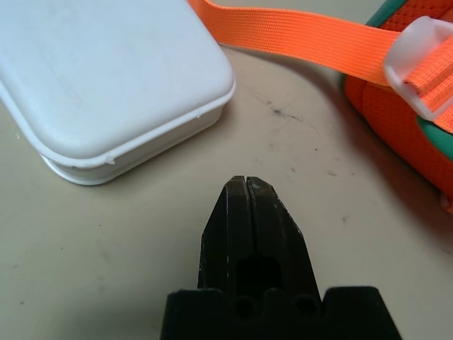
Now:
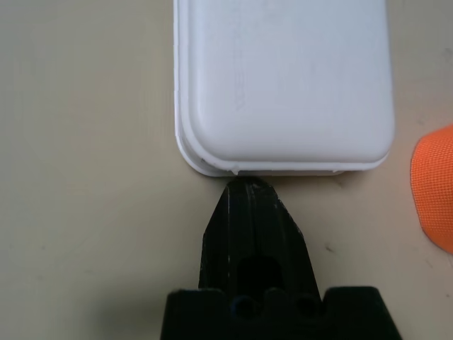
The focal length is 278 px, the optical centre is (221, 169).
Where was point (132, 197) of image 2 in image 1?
out of view
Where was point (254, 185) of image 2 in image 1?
on the gripper
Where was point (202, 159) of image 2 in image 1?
moved
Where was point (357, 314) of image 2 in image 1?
on the gripper
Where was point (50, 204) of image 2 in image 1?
out of view
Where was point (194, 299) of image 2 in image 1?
on the gripper
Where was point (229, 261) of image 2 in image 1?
on the gripper
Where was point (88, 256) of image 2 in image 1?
out of view
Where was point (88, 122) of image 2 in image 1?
out of view
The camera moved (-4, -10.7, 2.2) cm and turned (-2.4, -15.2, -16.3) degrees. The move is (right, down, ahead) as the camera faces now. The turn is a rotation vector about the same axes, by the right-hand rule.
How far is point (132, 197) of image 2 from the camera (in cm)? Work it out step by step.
Same point in image 1: out of view, so can't triangulate
Estimated depth ≈ 11.3 cm
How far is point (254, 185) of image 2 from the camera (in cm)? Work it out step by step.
Same point in image 1: it moves with the camera, so can't triangulate
Estimated depth ≈ 10.1 cm
